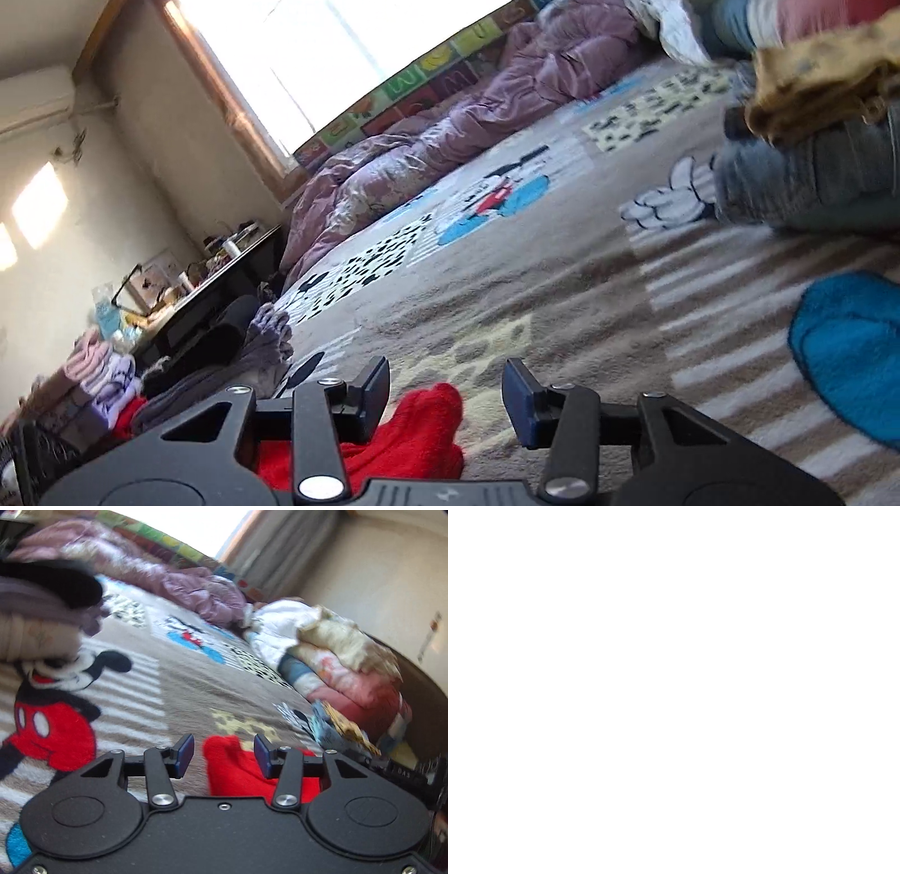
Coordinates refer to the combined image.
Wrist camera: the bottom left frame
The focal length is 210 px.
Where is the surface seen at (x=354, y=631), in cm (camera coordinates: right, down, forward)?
(55.3, -24.8, 74.5)

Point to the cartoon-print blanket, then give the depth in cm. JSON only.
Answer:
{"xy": [182, 683], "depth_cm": 34.1}

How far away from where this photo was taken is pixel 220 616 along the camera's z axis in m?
1.235

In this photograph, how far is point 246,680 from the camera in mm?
575

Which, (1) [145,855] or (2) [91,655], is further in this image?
(2) [91,655]

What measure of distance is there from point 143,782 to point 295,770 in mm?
126

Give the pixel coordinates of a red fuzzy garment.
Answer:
(238, 770)

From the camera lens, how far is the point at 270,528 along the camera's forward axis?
1.345m

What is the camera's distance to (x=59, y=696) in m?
0.163

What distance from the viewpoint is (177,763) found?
3.92 inches

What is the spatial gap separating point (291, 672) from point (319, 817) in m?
0.895

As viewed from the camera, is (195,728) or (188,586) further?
(188,586)

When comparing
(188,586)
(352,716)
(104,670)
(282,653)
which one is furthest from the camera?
(188,586)

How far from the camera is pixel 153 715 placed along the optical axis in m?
0.232

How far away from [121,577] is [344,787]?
1228 mm

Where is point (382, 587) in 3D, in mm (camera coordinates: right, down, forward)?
(1238, -807, 1149)

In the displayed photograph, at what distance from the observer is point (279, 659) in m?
0.921

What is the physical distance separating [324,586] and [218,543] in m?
1.032

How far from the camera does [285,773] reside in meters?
0.078
